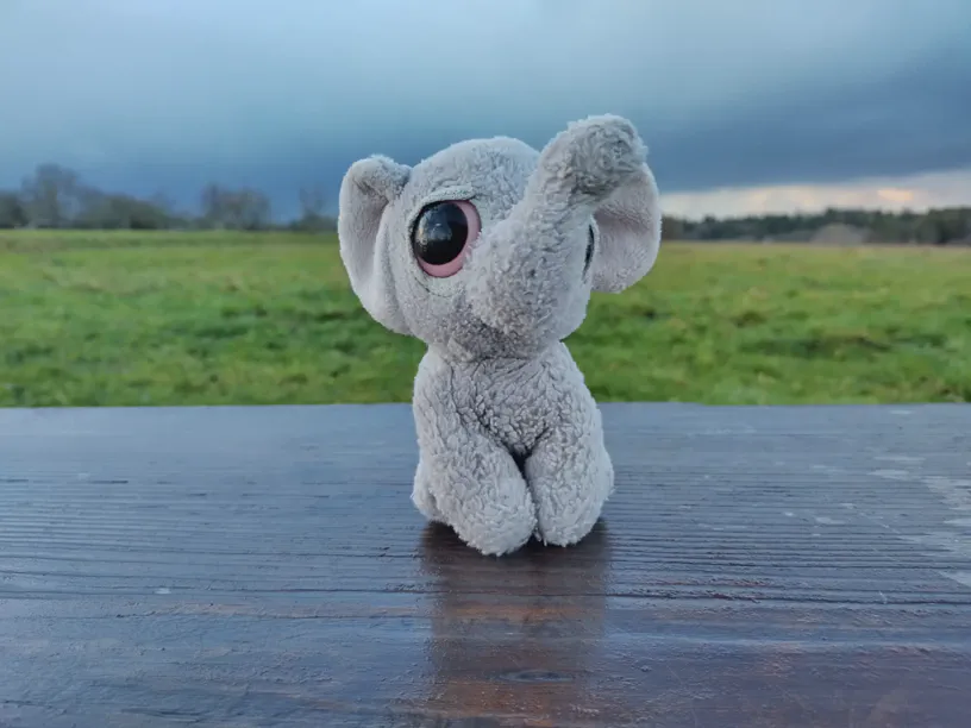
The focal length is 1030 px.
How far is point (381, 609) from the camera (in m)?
0.342
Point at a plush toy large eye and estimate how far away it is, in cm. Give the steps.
Location: (444, 236)
Edges: (426, 273), (462, 200)
Size in pixels = sqrt((462 - 426)^2 + (273 - 200)^2) = 81 px
Real size: about 2.7 cm
Depth = focal length * real size / size in pixels = 1030 * 2.7 / 81 = 34.3 cm
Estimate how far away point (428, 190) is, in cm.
35.4
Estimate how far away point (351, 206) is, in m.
0.379
